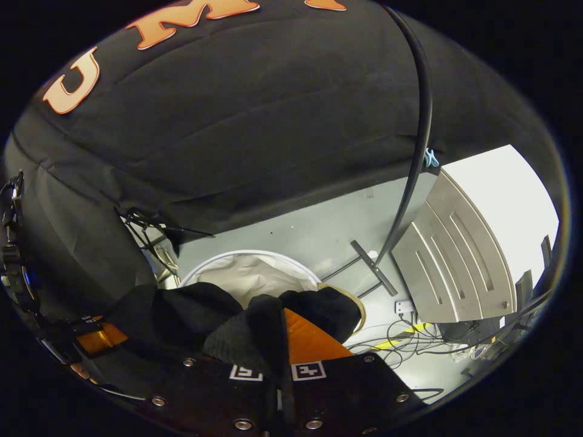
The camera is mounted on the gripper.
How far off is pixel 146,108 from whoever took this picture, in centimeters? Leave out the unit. 40
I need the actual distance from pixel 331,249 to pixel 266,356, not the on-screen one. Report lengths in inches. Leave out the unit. 35
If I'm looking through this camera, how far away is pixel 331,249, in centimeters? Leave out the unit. 94
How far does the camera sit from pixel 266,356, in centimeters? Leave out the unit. 8
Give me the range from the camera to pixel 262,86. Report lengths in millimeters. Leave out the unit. 490
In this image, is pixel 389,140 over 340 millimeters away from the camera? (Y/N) Y
